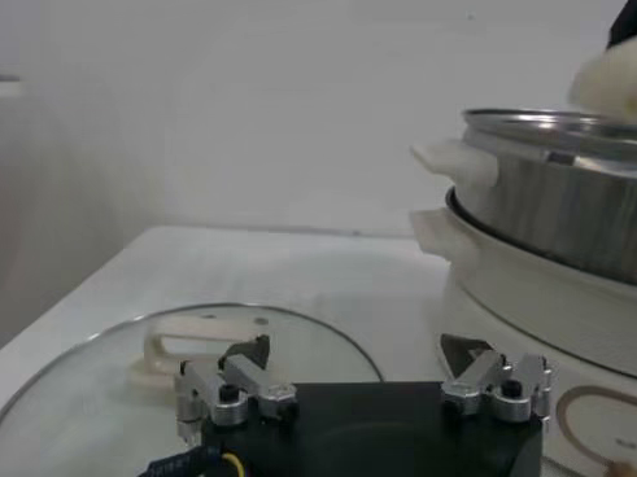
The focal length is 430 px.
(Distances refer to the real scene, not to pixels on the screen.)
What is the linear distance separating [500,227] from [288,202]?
0.430m

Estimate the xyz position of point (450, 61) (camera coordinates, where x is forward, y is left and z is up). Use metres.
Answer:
(0.584, -0.184, 0.245)

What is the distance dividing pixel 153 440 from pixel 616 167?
1.083 feet

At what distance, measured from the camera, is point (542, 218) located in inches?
9.58

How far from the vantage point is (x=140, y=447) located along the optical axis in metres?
0.290

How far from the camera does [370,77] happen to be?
23.51 inches

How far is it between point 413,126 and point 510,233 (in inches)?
15.23

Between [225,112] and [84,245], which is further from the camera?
[84,245]

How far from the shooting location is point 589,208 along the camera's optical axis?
220 millimetres

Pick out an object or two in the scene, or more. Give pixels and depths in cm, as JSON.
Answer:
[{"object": "steamer wall", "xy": [603, 232], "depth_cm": 21.8}, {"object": "cover", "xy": [110, 375], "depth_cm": 35.4}]

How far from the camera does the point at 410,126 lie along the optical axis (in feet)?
2.028

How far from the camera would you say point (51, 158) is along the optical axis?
0.658 meters

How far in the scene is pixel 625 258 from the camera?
21.4cm

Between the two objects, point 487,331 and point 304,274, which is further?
point 304,274

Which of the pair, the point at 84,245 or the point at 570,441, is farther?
the point at 84,245

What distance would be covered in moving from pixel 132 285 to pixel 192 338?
23.8 cm

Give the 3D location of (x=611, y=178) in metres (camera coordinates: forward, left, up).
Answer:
(0.209, -0.149, 0.031)

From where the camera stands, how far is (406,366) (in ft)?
1.265
